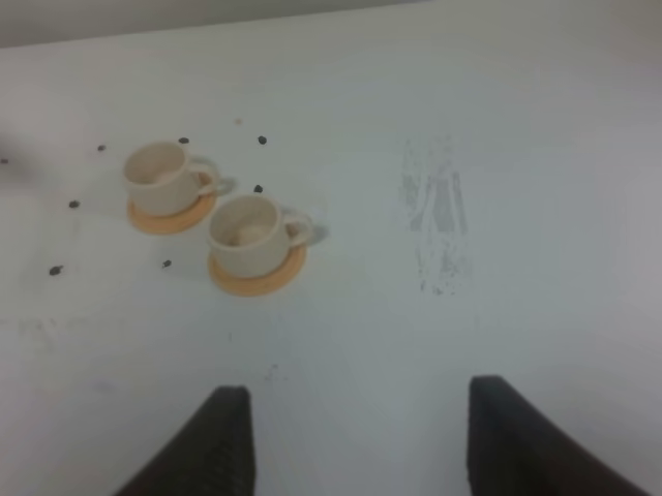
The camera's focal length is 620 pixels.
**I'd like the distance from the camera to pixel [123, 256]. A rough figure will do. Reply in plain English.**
It's 49 centimetres away.

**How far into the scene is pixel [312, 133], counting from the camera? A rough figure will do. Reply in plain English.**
56 centimetres from the camera.

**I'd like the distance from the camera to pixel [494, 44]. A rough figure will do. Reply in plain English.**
Its depth is about 61 centimetres.

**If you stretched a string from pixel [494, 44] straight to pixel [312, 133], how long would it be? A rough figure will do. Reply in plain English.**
Around 21 centimetres, point to point.

